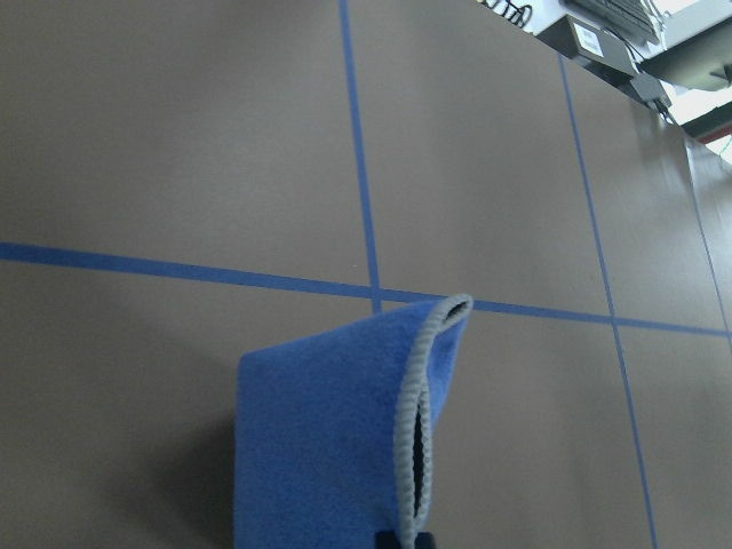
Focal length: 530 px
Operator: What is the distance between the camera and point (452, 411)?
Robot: 46.0cm, roughly.
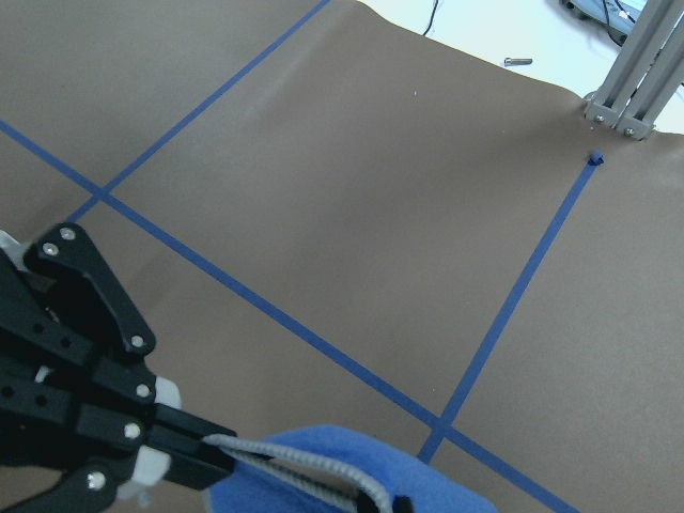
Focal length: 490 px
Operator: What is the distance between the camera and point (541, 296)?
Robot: 44.0cm, roughly.
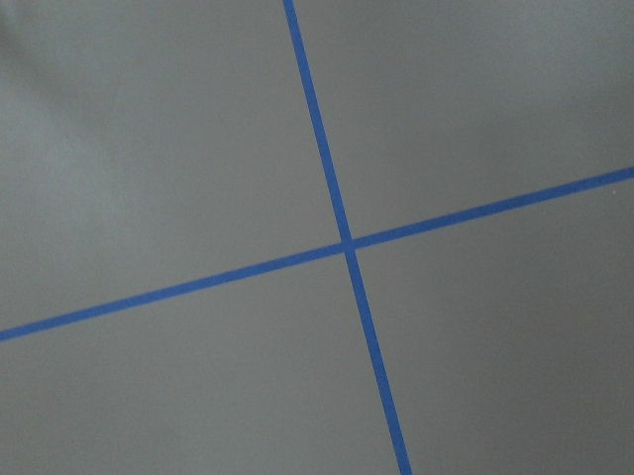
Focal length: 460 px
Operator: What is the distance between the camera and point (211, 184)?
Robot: 44.6cm, roughly.
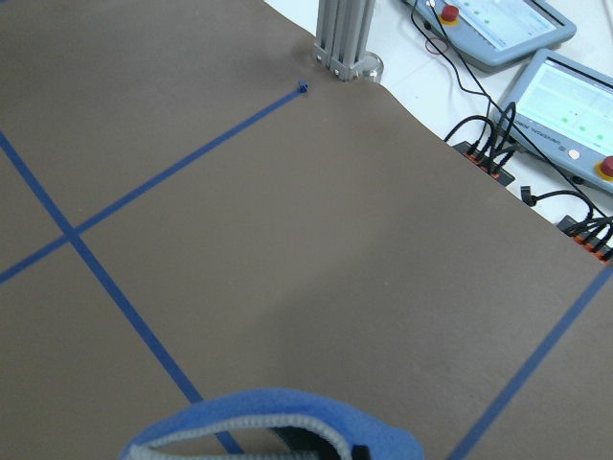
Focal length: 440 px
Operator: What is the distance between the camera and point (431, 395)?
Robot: 39.7cm, roughly.
